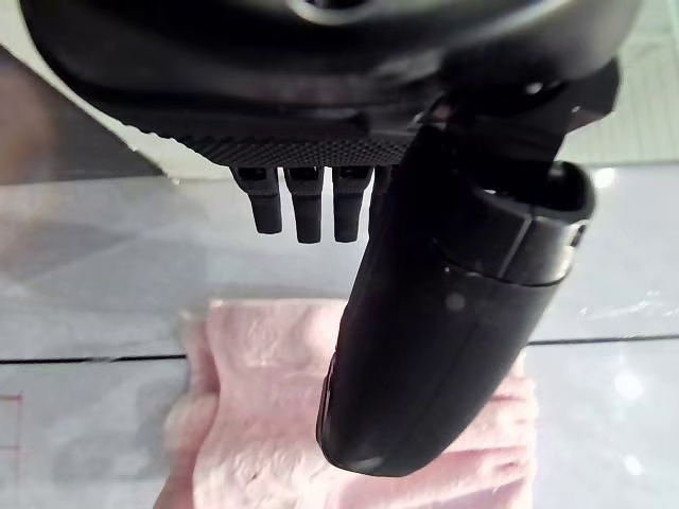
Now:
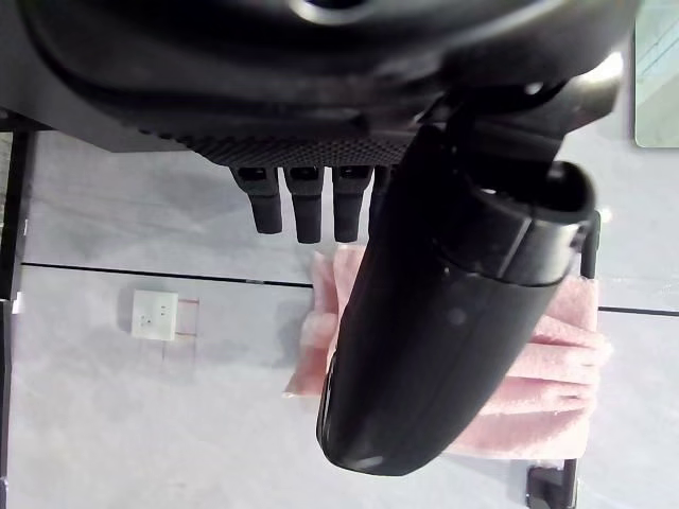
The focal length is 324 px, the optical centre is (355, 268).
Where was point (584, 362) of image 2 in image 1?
[516, 419]
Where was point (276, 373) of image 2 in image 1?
[140, 489]
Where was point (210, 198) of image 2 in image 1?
[37, 250]
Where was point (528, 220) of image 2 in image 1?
on the gripper
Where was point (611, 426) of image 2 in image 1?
[553, 481]
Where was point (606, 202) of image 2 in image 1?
hidden
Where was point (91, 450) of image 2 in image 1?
out of view
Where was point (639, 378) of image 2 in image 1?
[571, 419]
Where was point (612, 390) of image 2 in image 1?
[547, 438]
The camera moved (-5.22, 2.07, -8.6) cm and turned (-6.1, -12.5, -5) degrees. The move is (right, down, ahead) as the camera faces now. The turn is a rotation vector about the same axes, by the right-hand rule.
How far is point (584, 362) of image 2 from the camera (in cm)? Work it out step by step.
In image 1: (516, 419)
Lens distortion: small
Corrected for the turn = (516, 419) rotated by (6.1, 12.5, 5) degrees = (591, 414)
Disparity in y = 414 - 362 = 52 px
Pixels from centre = 414 - 268 = 146 px
Depth = (focal length * move down - pixels from centre * move ahead) / disparity = (324 * 2.07 - 146 * (-8.6)) / 52 = (670.68 - (-1255.6)) / 52 = 1926.28 / 52 = 37.0 cm
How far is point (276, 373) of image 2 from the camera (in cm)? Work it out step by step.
In image 1: (140, 489)
Lens distortion: small
Corrected for the turn = (140, 489) rotated by (6.1, 12.5, 5) degrees = (225, 408)
Disparity in x = 225 - 276 = -51 px
Pixels from centre = 225 - 355 = -130 px
Depth = (focal length * move right - pixels from centre * move ahead) / disparity = (324 * (-5.22) - (-130) * (-8.6)) / (-51) = (-1691.28 - 1118) / (-51) = -2809.28 / (-51) = 55.1 cm
